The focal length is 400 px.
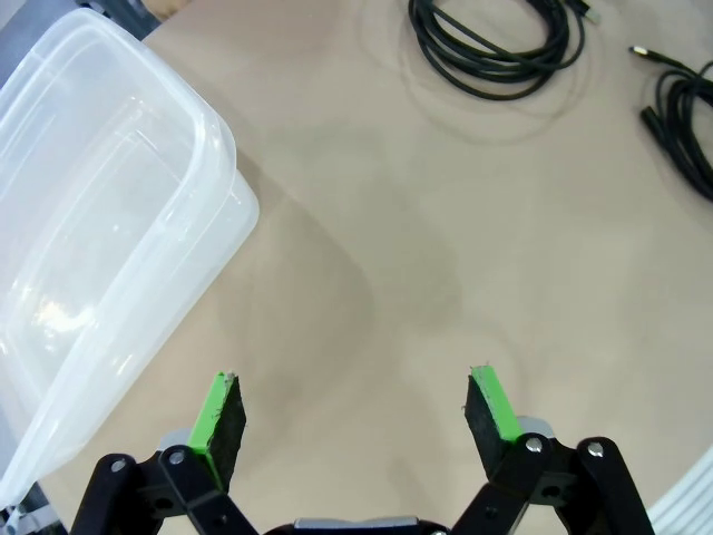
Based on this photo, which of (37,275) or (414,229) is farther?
(37,275)

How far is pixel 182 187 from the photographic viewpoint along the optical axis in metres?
0.154

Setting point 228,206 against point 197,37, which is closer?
point 228,206

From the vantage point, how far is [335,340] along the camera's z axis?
0.259m

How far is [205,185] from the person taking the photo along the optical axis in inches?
6.37

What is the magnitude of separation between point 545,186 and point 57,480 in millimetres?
497

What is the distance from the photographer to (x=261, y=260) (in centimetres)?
27.1

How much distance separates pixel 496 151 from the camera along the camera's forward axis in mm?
256

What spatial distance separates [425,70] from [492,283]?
0.528 ft

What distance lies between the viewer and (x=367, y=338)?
257 mm

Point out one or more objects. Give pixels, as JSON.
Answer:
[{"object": "clear plastic bin", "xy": [101, 223]}]

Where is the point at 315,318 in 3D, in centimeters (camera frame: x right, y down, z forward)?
(-2.5, 2.8, 26.2)

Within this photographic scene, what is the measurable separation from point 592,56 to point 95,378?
41.6cm

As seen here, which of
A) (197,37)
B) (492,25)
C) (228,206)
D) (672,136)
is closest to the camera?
(228,206)

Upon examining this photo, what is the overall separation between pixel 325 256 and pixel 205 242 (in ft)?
0.280

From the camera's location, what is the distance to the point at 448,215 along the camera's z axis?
257 mm

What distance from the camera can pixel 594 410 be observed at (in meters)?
0.232

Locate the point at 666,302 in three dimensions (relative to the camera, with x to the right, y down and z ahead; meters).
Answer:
(0.226, 0.020, 0.230)
